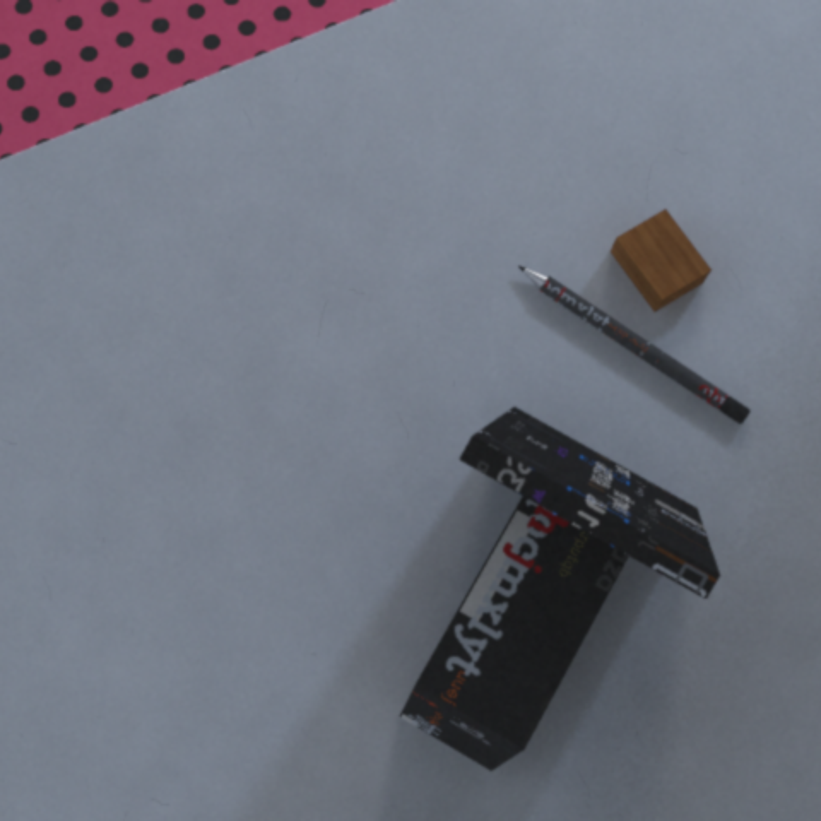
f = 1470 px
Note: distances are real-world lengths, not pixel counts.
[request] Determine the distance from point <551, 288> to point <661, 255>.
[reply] 56 millimetres
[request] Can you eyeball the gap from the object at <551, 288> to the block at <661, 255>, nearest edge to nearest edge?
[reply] 17 millimetres
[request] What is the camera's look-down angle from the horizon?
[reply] 72°
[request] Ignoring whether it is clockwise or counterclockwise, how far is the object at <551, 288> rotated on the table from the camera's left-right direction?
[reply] 36°
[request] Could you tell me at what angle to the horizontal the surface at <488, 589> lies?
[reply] 0°
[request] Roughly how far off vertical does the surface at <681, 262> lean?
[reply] 90°
